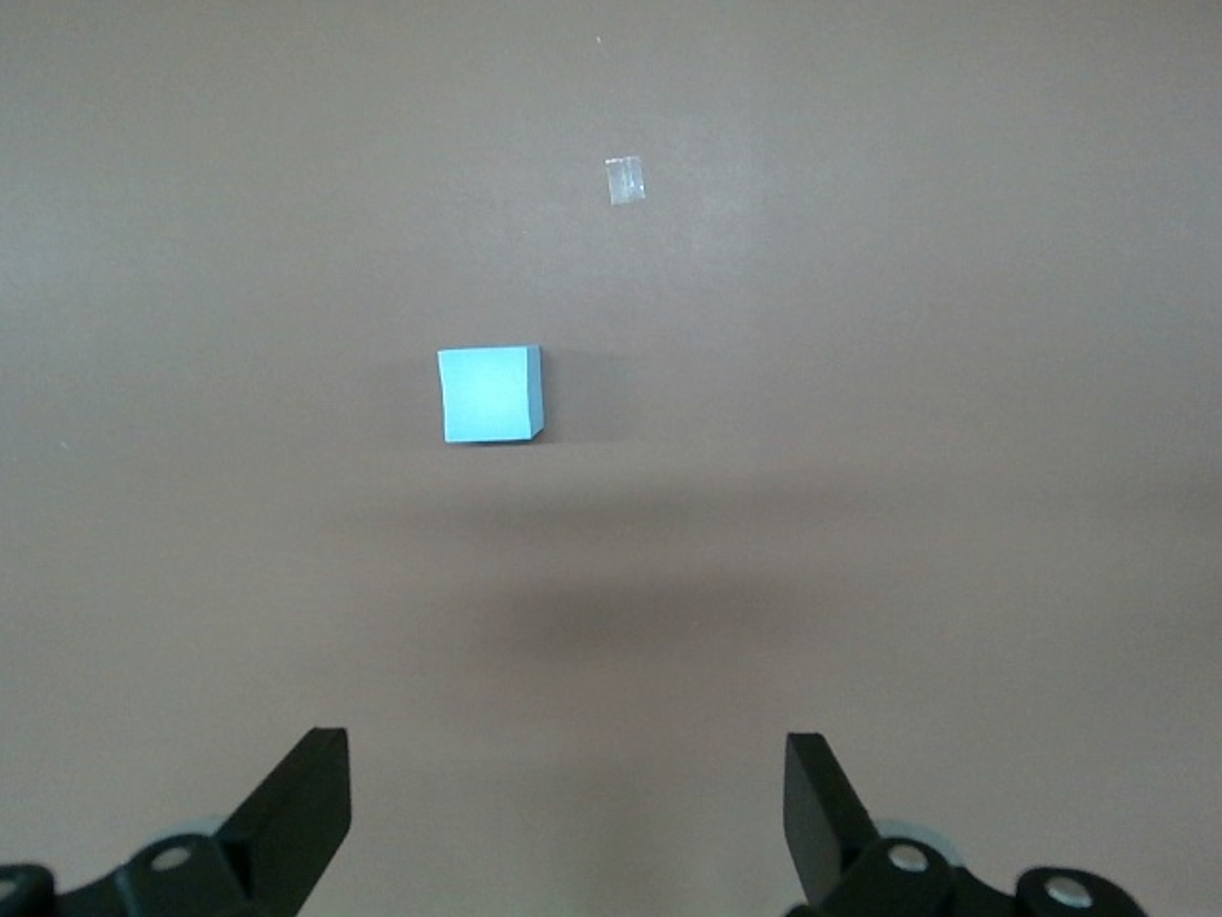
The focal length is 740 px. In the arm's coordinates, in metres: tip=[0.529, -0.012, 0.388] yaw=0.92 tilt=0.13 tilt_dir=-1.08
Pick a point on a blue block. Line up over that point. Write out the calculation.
Blue block: at (489, 383)
Where the gripper would land: (632, 440)
Offset right in the picture ≈ -0.093 m
Offset up in the picture ≈ 0.048 m
Picture right, in the arm's axes = (cos(yaw), sin(yaw)) = (cos(0.92), sin(0.92)) = (0.606, 0.796)
Picture up, in the arm's axes = (-sin(yaw), cos(yaw)) = (-0.796, 0.606)
Move = offset right * picture right + offset up * picture up = -0.093 * (0.606, 0.796) + 0.048 * (-0.796, 0.606) = (-0.095, -0.045) m
Target = tip + move = (0.529, -0.012) + (-0.095, -0.045) = (0.434, -0.057) m
Length of the move = sqrt((-0.095)^2 + (-0.045)^2) = 0.105 m
Lined up before moving (within 0.02 m)? 0.105 >= 0.02, so no
